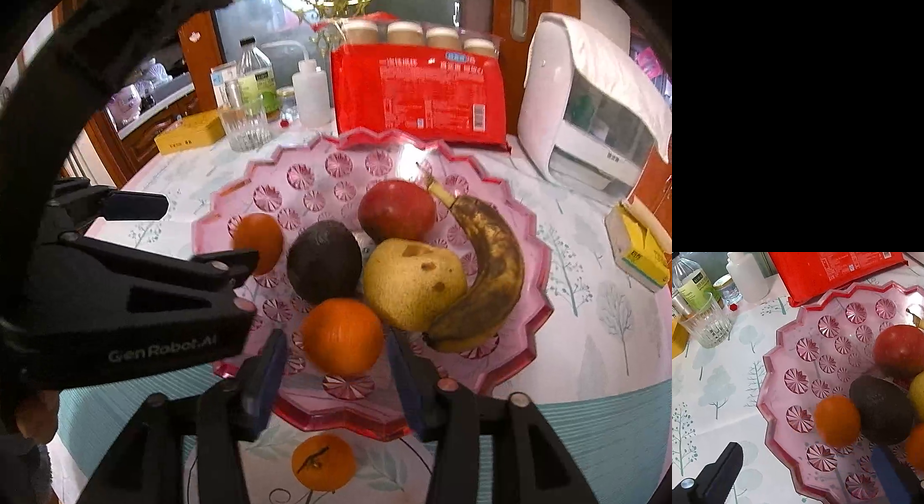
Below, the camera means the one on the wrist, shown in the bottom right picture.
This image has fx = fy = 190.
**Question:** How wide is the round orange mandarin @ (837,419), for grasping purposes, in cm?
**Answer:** 4.0

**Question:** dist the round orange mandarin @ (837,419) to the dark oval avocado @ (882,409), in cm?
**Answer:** 4.1

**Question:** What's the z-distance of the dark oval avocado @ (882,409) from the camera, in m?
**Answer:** 0.156

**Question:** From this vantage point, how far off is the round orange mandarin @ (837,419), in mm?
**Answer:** 155

